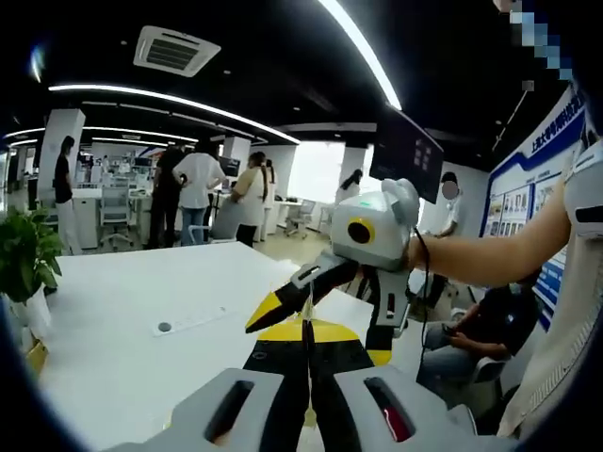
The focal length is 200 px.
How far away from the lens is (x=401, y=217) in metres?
0.166

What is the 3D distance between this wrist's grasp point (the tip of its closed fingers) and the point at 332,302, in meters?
0.696

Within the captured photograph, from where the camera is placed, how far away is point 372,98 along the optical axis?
2.715m

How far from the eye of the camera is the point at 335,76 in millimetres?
2281

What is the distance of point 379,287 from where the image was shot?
174mm

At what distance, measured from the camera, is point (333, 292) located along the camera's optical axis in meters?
0.856

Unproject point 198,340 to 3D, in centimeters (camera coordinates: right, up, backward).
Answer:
(-28.3, -30.3, -40.9)

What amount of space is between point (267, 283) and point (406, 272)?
2.376 ft

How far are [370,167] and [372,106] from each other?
313.1cm

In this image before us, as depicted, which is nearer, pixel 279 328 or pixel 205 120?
pixel 279 328

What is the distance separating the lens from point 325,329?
9.1 centimetres

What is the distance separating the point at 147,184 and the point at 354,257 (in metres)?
5.912

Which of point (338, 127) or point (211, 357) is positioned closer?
point (211, 357)

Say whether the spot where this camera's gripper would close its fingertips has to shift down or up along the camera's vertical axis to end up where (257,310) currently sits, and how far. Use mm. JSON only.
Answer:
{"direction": "down", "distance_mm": 34}

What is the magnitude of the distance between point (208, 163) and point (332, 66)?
2085mm

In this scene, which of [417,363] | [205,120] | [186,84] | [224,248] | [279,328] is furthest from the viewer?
[205,120]

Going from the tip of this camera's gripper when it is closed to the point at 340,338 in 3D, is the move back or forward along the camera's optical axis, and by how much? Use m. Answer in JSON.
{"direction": "back", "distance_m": 0.044}

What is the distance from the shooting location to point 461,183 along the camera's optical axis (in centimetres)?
344.9

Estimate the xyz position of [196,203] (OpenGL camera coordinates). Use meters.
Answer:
(-1.342, 0.271, -2.196)

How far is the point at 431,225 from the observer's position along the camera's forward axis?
386.8cm

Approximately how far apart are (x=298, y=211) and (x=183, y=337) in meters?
4.647

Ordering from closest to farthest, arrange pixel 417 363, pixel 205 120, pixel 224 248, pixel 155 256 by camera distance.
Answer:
pixel 417 363 → pixel 155 256 → pixel 224 248 → pixel 205 120

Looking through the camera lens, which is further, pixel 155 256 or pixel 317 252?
pixel 317 252

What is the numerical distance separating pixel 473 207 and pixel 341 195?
336.8 centimetres

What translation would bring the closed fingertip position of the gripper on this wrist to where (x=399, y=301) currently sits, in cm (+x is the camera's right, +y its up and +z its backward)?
(8.8, -1.8, -3.2)

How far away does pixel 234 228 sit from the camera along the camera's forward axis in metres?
2.067

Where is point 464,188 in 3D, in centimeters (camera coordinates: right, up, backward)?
(362.5, 84.0, -339.8)
